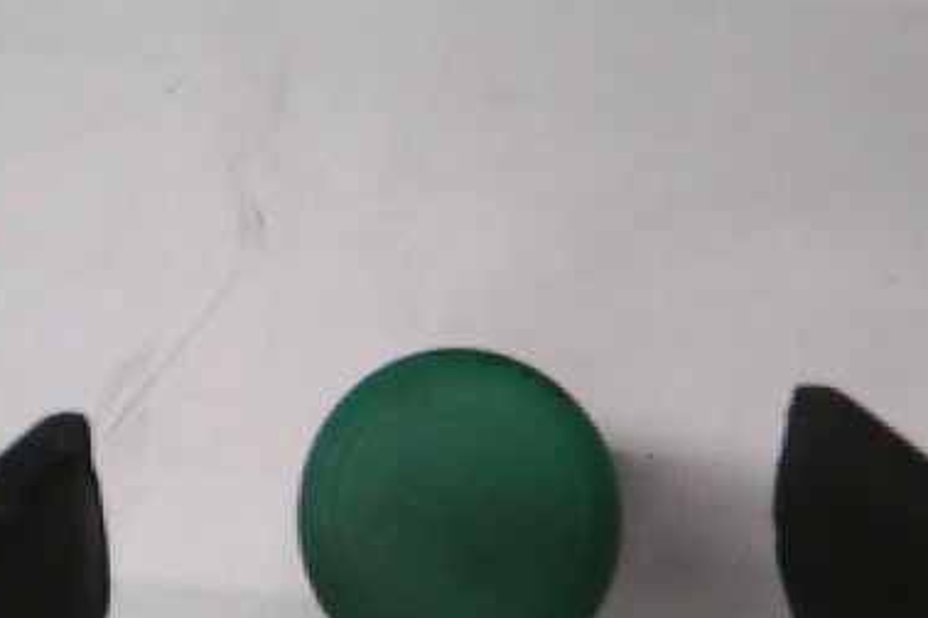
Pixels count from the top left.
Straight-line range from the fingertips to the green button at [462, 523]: 2.5 cm.
